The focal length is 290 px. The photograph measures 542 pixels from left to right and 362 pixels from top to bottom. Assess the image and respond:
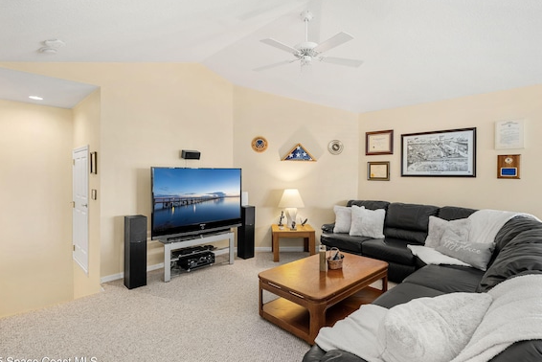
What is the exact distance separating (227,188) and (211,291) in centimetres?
149

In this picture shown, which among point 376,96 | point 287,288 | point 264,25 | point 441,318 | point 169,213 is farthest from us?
point 376,96

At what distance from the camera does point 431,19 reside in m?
2.62

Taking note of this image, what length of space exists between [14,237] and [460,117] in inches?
264

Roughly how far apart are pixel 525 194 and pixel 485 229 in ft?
3.18

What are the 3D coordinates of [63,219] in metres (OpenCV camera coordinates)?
(-3.33, 0.62, 4.67)

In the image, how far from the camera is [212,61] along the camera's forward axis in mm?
4071

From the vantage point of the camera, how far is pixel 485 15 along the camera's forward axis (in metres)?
2.48

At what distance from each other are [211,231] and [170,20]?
2670 millimetres

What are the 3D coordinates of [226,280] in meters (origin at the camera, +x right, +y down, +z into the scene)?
(-0.56, 1.25, 3.66)

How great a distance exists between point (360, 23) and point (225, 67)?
2.05 meters

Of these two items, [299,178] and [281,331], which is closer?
[281,331]

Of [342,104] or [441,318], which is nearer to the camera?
[441,318]

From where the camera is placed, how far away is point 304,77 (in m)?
4.12

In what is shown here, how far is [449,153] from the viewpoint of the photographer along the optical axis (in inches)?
166

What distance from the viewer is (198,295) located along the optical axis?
3.23 m

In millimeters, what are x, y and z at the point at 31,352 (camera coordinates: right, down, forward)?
(-1828, 1308, 2238)

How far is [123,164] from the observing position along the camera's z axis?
3667 millimetres

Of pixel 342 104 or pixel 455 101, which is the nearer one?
pixel 455 101

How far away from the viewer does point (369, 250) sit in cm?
378

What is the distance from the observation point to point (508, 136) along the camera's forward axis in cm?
370

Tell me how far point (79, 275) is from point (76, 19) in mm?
3797

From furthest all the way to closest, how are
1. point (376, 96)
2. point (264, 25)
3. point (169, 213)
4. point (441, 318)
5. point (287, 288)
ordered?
1. point (376, 96)
2. point (169, 213)
3. point (264, 25)
4. point (287, 288)
5. point (441, 318)
